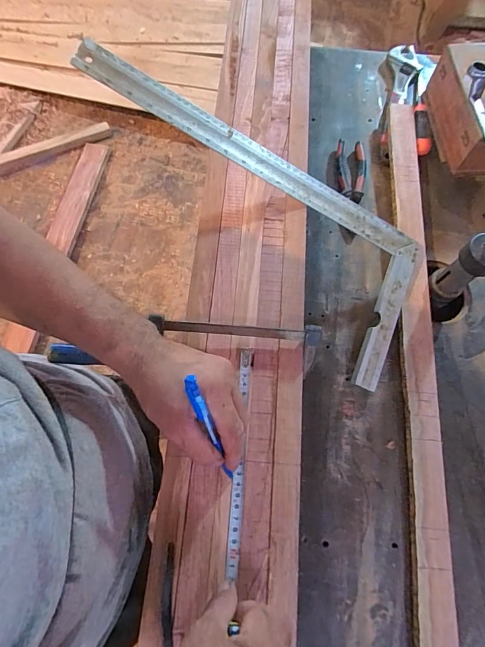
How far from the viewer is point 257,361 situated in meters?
0.430

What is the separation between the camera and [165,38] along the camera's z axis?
161.4 cm

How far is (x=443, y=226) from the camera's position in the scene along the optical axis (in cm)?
60.2

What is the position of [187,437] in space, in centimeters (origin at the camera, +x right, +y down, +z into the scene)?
(-4.8, 9.9, 33.8)

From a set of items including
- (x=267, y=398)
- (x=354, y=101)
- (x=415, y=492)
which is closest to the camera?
(x=267, y=398)

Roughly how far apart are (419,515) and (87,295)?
0.456m

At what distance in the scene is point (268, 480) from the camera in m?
0.394

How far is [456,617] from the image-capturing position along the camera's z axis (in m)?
0.428

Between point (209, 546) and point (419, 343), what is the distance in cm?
36.7

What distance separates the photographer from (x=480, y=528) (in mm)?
466

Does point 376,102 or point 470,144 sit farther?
point 376,102

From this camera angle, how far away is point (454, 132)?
605 millimetres

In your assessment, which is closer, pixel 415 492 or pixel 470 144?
pixel 415 492

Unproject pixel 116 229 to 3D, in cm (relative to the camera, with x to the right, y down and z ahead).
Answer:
(-50.4, -38.0, 148.0)

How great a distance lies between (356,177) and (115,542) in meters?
0.597

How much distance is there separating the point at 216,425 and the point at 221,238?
0.805 feet

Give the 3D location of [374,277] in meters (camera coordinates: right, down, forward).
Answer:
(0.206, -0.073, 0.566)

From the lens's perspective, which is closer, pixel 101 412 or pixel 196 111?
pixel 101 412

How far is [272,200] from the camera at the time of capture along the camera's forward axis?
492mm

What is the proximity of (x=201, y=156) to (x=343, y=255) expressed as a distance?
1.205 m

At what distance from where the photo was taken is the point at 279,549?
37.3 cm

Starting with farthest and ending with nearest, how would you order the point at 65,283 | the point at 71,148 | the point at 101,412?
the point at 71,148
the point at 101,412
the point at 65,283

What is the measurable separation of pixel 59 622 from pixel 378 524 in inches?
13.80
